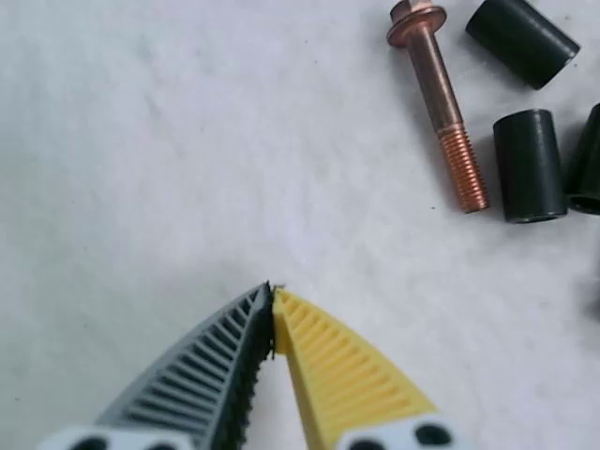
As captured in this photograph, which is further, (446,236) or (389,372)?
(446,236)

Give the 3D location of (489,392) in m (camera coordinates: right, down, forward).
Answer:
(0.059, 0.051, 0.133)

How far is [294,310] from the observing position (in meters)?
0.12

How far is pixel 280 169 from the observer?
150 millimetres

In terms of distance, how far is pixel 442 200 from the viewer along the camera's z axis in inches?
5.66

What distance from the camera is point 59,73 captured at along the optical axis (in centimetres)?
16.5

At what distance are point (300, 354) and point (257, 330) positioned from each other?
1.7cm

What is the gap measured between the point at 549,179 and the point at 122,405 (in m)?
0.13

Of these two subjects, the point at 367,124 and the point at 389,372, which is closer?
the point at 389,372

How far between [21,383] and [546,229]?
0.606 feet

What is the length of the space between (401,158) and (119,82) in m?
0.11

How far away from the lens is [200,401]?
0.09 m

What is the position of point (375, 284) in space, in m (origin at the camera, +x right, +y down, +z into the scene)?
(0.025, 0.019, 0.141)

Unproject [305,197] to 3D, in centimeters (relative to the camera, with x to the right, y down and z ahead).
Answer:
(0.1, -1.1, 14.7)

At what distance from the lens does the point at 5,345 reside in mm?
148

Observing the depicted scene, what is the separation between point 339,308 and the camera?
0.462ft

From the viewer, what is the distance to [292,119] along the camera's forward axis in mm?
153

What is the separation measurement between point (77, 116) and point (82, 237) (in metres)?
0.05

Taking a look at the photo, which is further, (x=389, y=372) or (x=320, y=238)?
(x=320, y=238)

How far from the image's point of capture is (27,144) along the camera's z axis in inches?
6.36

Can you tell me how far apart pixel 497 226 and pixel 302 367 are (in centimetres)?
8.4
